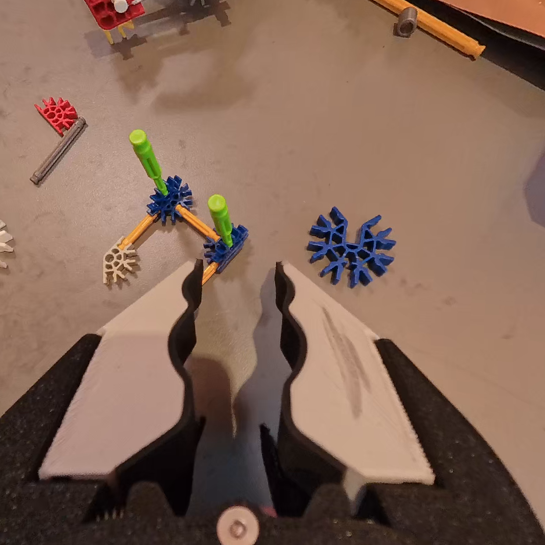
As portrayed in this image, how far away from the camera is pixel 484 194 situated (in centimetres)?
18.3

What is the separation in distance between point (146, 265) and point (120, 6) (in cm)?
12.1

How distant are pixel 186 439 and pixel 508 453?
13.8cm

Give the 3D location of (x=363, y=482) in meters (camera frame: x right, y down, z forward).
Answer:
(0.016, 0.037, 0.061)

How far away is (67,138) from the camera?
0.562 ft

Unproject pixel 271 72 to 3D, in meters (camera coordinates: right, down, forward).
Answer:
(-0.003, -0.105, 0.200)

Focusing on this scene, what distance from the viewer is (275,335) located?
151 millimetres

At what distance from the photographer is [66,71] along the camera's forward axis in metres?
0.19

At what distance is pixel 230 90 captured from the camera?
0.19 m

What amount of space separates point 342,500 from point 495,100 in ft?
0.71

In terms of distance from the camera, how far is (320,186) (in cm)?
17.8

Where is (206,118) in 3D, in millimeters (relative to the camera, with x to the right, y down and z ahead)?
(-36, -77, 186)

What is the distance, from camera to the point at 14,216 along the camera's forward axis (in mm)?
159

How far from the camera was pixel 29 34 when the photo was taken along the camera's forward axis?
0.20 meters

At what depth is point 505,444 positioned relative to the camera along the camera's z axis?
0.469 feet
